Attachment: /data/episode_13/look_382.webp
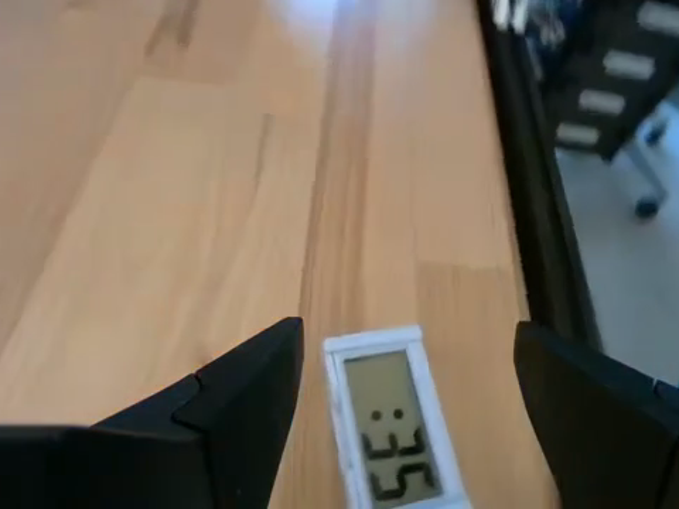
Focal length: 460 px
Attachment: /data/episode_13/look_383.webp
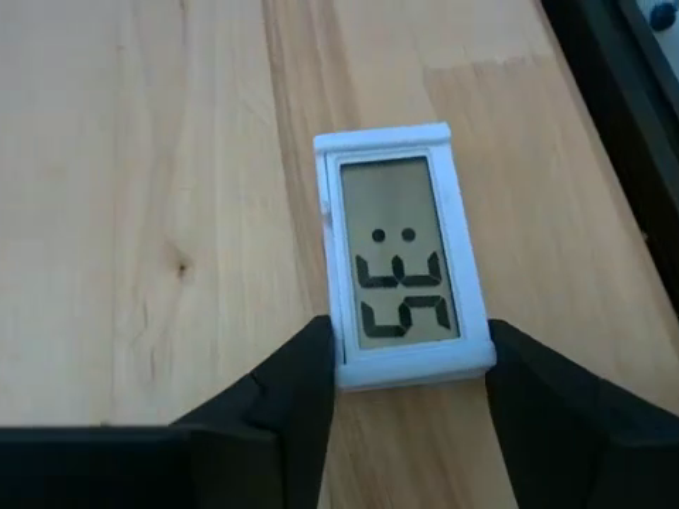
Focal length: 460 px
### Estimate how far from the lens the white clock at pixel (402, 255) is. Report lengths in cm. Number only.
9.8

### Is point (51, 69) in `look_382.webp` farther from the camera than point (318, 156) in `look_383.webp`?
Yes

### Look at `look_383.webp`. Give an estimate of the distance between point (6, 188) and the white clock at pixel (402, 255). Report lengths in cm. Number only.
10.2

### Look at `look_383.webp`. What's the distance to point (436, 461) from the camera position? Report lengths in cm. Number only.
9.3

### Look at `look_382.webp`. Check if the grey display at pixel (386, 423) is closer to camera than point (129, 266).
Yes

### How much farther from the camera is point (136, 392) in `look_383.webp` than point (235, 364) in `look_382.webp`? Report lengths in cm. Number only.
2.1

